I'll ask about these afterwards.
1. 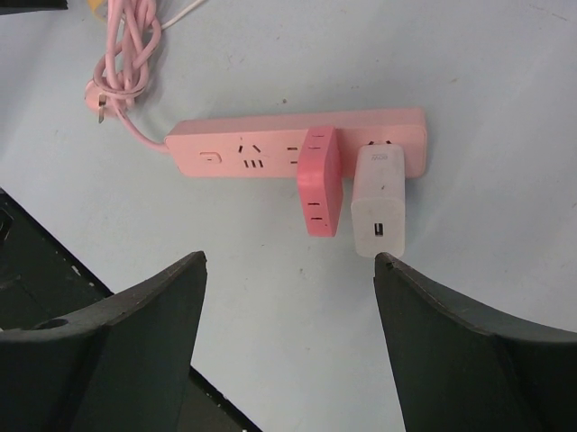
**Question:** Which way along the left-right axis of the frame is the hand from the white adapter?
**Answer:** left

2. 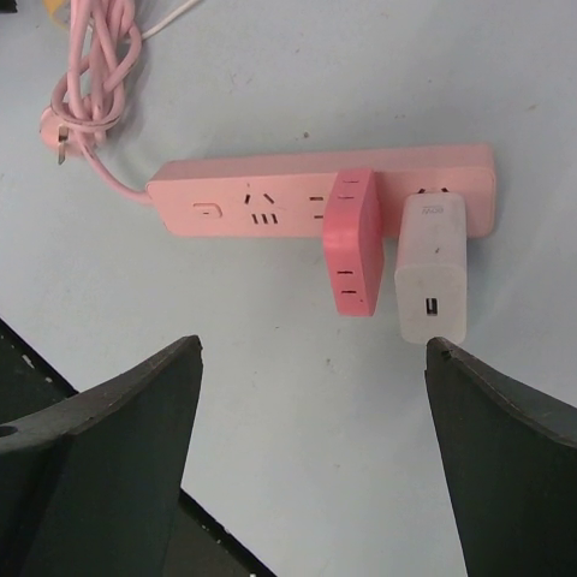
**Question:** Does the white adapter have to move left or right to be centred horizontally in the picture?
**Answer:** left

